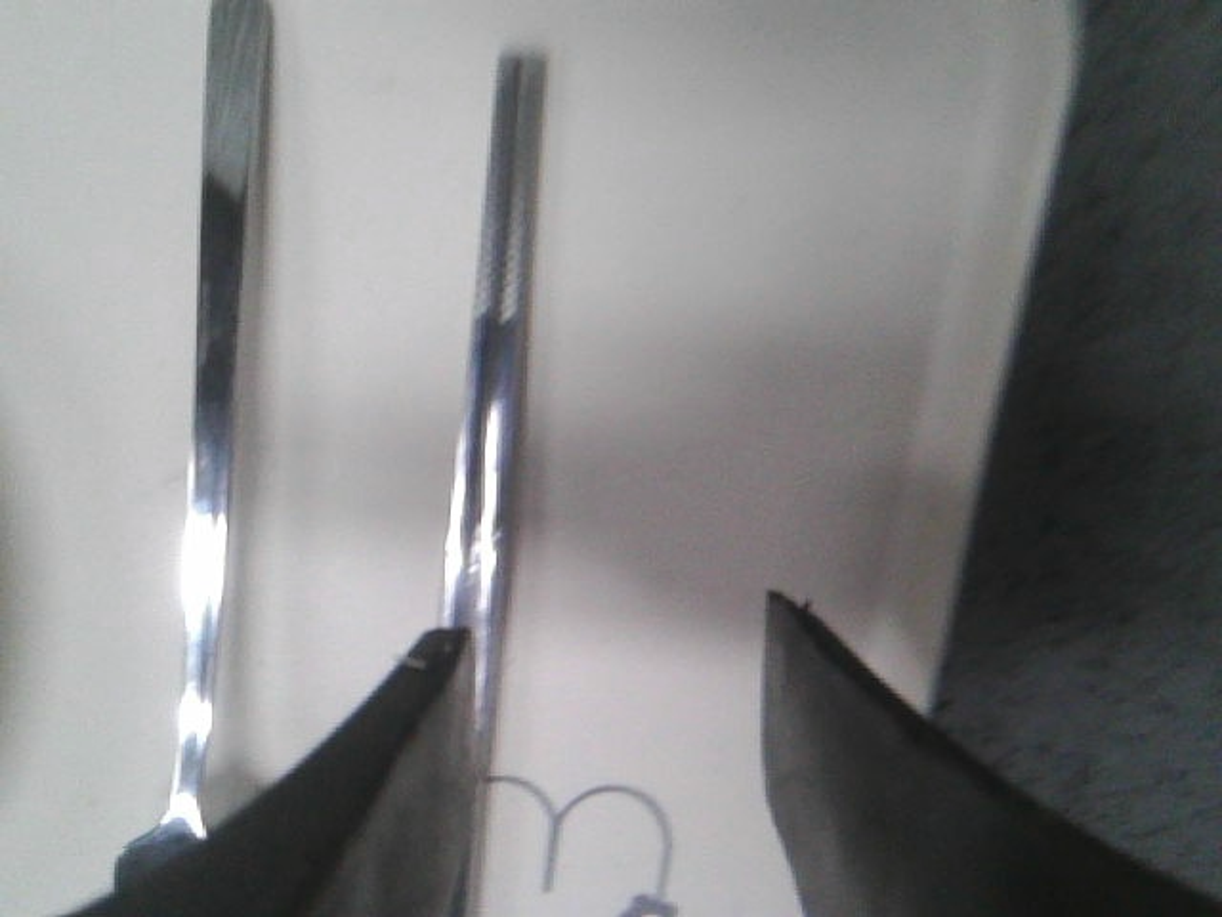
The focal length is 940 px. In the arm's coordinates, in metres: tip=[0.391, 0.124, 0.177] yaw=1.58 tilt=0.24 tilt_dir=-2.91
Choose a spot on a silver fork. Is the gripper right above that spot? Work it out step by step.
Silver fork: pixel (205, 577)
Where the gripper would land: (642, 571)
Error right in the image ≈ -0.080 m
Error up in the image ≈ 0.001 m
Image right, in the arm's axes = (cos(yaw), sin(yaw)) = (cos(1.58), sin(1.58)) = (-0.009, 1.000)
Image up, in the arm's axes = (-sin(yaw), cos(yaw)) = (-1.000, -0.009)
Move = error right × image right + error up × image up = -0.080 × (-0.009, 1.000) + 0.001 × (-1.000, -0.009) = (0.000, -0.080) m
Goal = tip + move = (0.391, 0.124) + (0.000, -0.080) = (0.391, 0.044) m
Length of the move = √(0.000² + (-0.080)²) = 0.080 m
Lined up (within 0.02 m)? 0.080 ≥ 0.02, so no
